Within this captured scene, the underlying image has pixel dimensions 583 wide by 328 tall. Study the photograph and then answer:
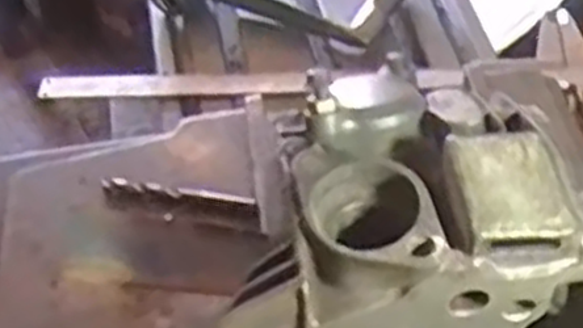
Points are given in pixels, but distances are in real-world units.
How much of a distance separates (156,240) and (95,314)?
0.048m

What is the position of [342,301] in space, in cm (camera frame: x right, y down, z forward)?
(1.6, 4.4, 30.8)

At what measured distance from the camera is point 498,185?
0.298 meters

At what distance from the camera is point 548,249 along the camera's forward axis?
296 mm

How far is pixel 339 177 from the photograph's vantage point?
1.048ft

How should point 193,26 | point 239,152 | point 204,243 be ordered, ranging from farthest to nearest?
1. point 193,26
2. point 239,152
3. point 204,243

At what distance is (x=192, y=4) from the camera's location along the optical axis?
74.1 cm

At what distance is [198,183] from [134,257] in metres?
0.085

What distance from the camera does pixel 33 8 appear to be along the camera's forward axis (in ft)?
6.161

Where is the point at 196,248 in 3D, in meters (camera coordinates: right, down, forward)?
(-0.039, 0.034, 0.397)

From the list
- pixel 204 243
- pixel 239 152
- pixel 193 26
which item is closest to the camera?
pixel 204 243

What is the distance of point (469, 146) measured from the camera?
12.01 inches

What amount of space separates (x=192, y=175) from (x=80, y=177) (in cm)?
5.3

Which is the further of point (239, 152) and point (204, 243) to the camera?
point (239, 152)

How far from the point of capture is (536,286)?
30.6cm

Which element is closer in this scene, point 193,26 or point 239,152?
point 239,152

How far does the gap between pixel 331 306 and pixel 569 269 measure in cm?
7.7

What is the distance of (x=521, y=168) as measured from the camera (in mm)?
303

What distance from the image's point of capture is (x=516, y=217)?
29.3 cm

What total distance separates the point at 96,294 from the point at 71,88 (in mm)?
298

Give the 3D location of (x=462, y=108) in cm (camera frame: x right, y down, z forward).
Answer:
(6.2, -2.0, 34.1)

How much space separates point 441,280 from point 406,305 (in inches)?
0.63
